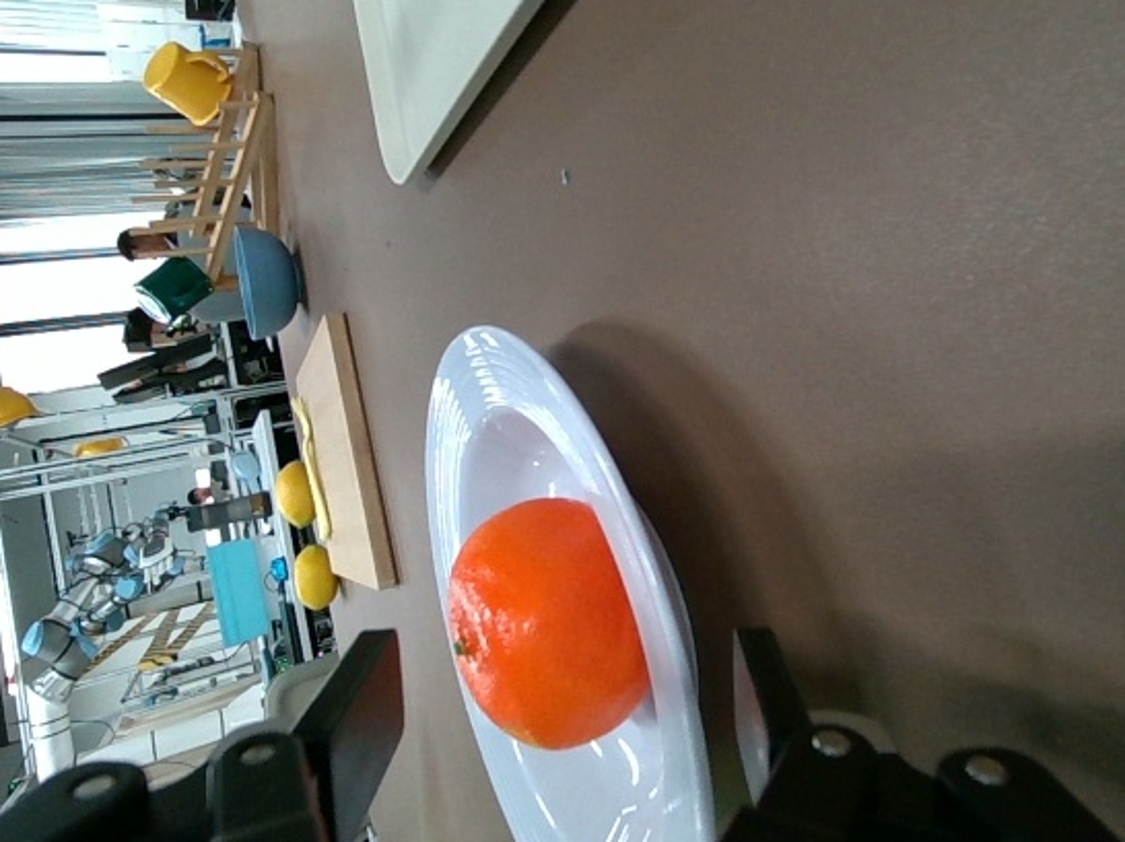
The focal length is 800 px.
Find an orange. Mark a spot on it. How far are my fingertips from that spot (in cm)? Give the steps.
Where the fingertips would meet: pixel (566, 657), depth ≈ 16.4 cm
Orange: pixel (542, 626), depth ≈ 21.6 cm
Ahead = object depth - fingertip depth = 21.6 - 16.4 = 5.2 cm
Right of the fingertips ≈ -1.0 cm
Down from the fingertips ≈ 1.1 cm
Distance = sqrt(ahead^2 + right^2 + down^2) = sqrt(5.2^2 + (-1.0)^2 + 1.1^2) = 5.4 cm
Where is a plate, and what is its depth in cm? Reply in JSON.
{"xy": [512, 435], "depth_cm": 29.7}
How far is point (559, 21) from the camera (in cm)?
26.1
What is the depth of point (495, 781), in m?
0.335
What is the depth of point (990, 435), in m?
0.141
